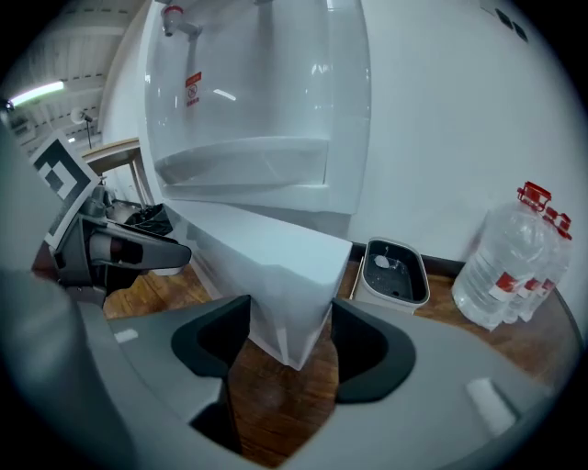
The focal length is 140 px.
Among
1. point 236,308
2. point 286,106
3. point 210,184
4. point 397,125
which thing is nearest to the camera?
point 236,308

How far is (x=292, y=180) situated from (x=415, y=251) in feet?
1.482

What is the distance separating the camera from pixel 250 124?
11.3 centimetres

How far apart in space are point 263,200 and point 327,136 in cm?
7.0

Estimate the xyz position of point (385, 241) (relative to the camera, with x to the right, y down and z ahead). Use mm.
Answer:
(293, 36, 390)

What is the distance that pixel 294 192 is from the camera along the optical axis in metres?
0.104

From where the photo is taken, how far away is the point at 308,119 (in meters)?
0.093

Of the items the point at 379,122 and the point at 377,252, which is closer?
the point at 379,122

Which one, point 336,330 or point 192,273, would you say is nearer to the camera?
point 336,330

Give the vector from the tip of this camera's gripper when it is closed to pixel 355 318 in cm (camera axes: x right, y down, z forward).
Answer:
(3.9, -0.8, -4.7)

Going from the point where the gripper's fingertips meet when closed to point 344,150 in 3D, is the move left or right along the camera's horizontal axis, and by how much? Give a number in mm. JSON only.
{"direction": "right", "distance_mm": 41}

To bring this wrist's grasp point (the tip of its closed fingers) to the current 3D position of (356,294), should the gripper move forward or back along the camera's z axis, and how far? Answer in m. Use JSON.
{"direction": "forward", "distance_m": 0.198}

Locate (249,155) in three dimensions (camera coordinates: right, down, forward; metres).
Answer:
(-0.029, -0.050, 0.084)

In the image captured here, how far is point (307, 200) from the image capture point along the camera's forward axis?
10.5 cm

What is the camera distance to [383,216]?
0.418 metres

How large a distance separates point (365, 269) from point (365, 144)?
30.2 centimetres

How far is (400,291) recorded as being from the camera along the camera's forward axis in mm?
290

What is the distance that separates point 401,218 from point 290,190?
1.534 feet

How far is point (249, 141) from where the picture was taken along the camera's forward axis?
7.7cm

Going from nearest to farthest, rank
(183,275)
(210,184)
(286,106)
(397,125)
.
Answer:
(286,106)
(210,184)
(397,125)
(183,275)

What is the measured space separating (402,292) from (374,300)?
4.68 inches

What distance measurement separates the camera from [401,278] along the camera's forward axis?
1.062 ft

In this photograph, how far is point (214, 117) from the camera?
117mm

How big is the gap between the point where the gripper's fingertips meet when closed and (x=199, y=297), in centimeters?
48.6

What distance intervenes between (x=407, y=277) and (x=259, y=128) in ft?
1.575

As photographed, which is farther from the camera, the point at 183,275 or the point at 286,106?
the point at 183,275

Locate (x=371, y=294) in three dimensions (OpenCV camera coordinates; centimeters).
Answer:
(16.5, 13.4, 25.3)
